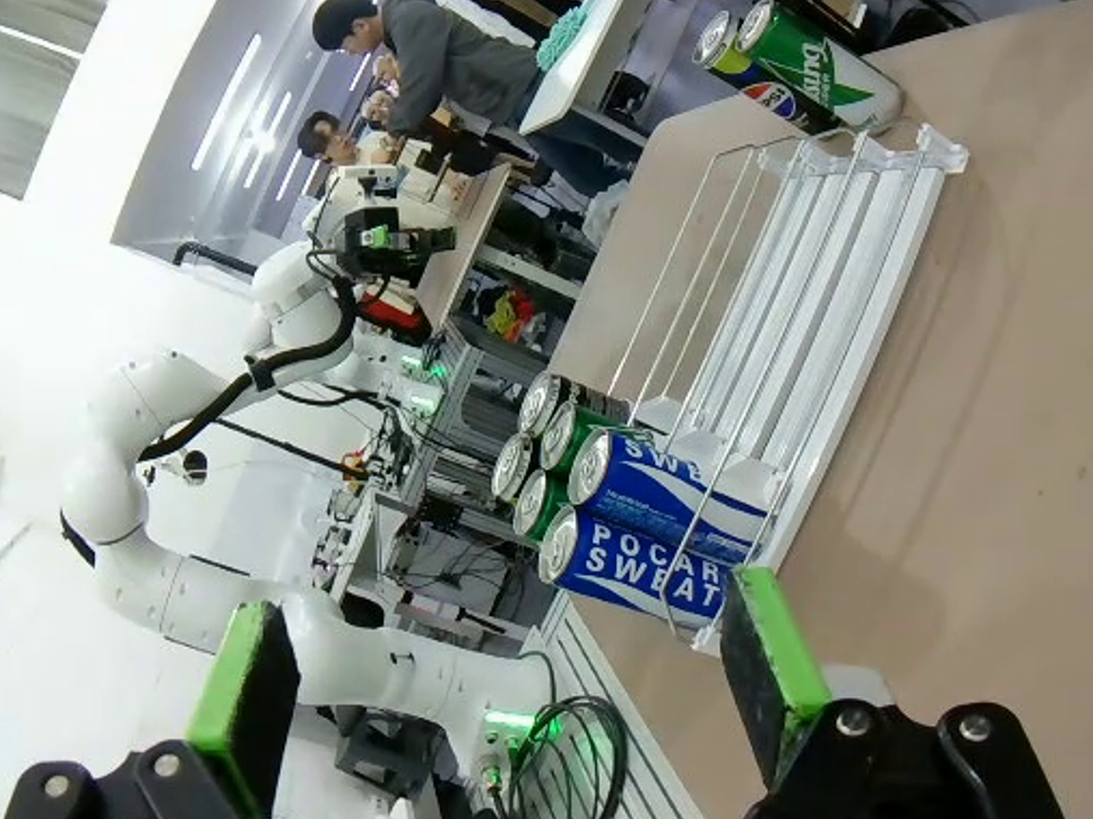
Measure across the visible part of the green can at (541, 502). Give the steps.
Real span ≈ 4.9 cm
Edges: (524, 538), (554, 476)
Apparent span = √((554 - 524)² + (538 - 476)²) = 69 px
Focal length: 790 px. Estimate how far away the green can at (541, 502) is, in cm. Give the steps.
Distance = focal length · real span / apparent span = 790 · 4.9 / 69 = 56.1 cm
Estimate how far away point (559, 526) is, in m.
0.501
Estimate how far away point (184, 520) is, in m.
3.099
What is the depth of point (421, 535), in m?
3.428
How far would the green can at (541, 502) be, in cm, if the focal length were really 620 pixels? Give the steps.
Distance = focal length · real span / apparent span = 620 · 4.9 / 69 = 44.0 cm
